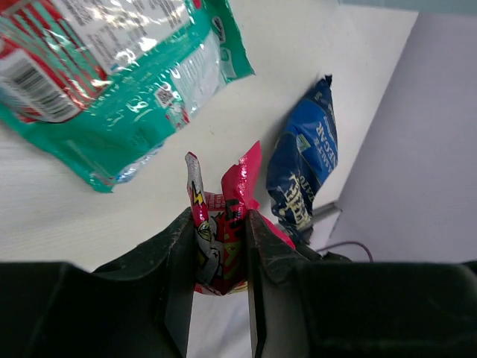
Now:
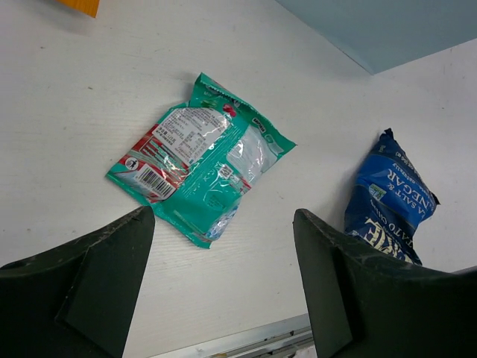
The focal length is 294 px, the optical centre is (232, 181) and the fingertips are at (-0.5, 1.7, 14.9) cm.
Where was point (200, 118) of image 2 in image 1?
out of view
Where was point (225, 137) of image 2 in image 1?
[177, 40]
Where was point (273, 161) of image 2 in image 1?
[220, 88]
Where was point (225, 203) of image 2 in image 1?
[152, 141]
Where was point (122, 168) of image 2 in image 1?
out of view
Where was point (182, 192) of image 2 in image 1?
[90, 117]
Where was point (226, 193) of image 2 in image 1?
[157, 127]
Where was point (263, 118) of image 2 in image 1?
[233, 24]
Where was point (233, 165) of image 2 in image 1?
[177, 87]
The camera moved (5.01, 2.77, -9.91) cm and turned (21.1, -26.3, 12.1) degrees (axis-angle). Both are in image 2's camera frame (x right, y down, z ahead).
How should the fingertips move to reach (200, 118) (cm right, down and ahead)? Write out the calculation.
Match in image 1: out of view, so can't triangulate
Depth ≈ 28.3 cm
Right of the camera = (x − centre x) × depth / focal length = (200 − 232) × 28.3 / 294 = -3.1 cm
Down from the camera = (y − centre y) × depth / focal length = (118 − 181) × 28.3 / 294 = -6.1 cm
Offset = (right, down, depth) − fingertips = (-3.1, -6.1, 28.3) − (-0.5, 1.7, 14.9) = (-2.6, -7.8, 13.4) cm
Between the fingers? no
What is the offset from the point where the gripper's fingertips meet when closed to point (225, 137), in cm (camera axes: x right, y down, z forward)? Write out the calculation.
Match in image 1: (177, 40)
Lens distortion: small
Corrected for the turn = (177, 40) rotated by (-21.1, 26.3, -12.1) degrees = (299, 157)
Shift in x = 299 − 225 = 74 px
Pixels from centre = 299 − 232 = 67 px
Depth = (focal length × move right − pixels from centre × move ahead) / shift = (294 × 5.01 − 67 × (-9.91)) / 74 = (1472.94 − (-663.97)) / 74 = 2136.91 / 74 = 28.9 cm
Right of the camera = (x − centre x) × depth / focal length = (225 − 232) × 28.9 / 294 = -0.7 cm
Down from the camera = (y − centre y) × depth / focal length = (137 − 181) × 28.9 / 294 = -4.3 cm
Offset = (right, down, depth) − fingertips = (-0.7, -4.3, 28.9) − (-0.5, 1.7, 14.9) = (-0.2, -6.0, 14.0) cm
Between the fingers? no
